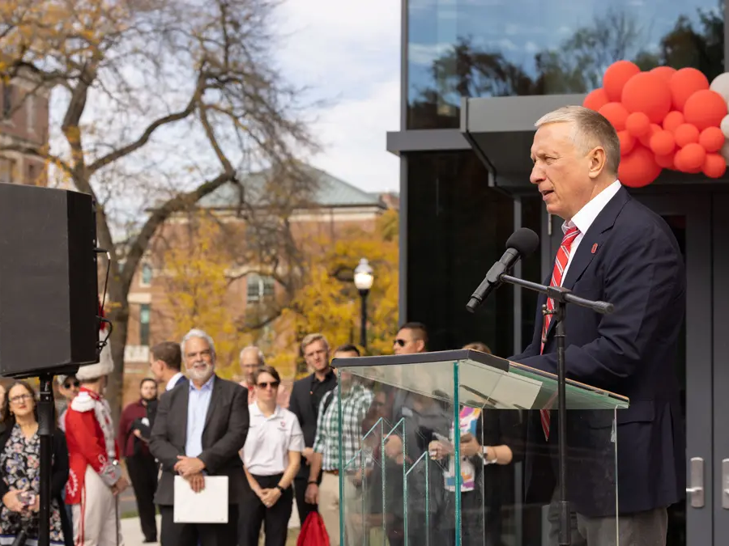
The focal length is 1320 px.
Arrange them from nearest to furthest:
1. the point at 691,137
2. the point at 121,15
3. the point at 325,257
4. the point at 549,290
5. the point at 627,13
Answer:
the point at 549,290, the point at 691,137, the point at 627,13, the point at 121,15, the point at 325,257

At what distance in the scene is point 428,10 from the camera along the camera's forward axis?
10935 mm

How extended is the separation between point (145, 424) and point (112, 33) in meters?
12.2

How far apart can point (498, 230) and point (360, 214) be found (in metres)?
68.2

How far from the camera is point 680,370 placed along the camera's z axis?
8.48 meters

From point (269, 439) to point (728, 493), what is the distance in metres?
4.19

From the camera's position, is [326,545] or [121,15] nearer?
[326,545]

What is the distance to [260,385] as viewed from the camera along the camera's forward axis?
10997 millimetres

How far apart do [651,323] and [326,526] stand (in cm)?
822

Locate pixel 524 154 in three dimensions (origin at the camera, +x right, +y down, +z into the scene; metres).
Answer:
(1.09, -0.81, 9.01)

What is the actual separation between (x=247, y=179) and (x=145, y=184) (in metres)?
2.20

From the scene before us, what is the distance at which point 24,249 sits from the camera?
700 cm

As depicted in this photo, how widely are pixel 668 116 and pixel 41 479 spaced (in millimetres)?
4180

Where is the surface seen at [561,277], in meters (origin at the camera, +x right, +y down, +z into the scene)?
(0.58, 0.01, 3.89)

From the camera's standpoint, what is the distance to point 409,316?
11319 mm

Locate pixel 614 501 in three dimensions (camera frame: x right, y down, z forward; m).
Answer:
(0.69, 0.63, 3.63)

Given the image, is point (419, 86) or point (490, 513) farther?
point (419, 86)

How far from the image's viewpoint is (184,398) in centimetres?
994

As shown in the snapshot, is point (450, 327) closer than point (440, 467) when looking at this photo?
No

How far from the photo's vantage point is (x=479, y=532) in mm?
3586

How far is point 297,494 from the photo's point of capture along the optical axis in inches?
476

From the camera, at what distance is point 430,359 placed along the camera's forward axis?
334cm

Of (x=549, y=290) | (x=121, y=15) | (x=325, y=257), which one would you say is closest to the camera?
(x=549, y=290)
